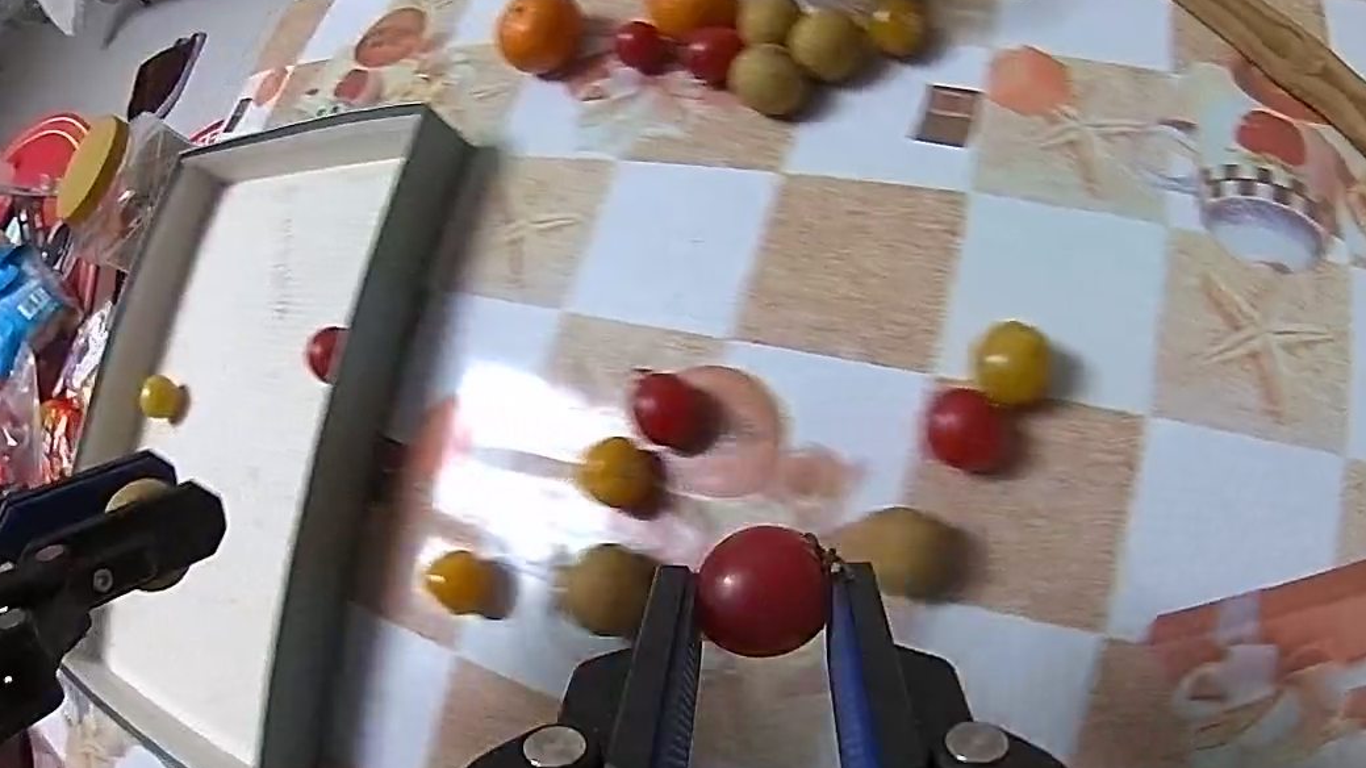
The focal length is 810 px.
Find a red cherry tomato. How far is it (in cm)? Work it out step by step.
Pixel: (760, 585)
Edges: (697, 591), (828, 591)
Apparent span = 828 - 697 = 131 px
Real span ≈ 1.9 cm
Distance = focal length * real span / apparent span = 810 * 1.9 / 131 = 11.7 cm
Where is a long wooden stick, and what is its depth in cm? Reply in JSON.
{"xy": [1271, 40], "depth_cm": 22.6}
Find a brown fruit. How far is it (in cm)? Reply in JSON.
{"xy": [767, 82], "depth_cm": 26.6}
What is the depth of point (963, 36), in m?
0.271
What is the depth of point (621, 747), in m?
0.078
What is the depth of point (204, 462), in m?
0.317
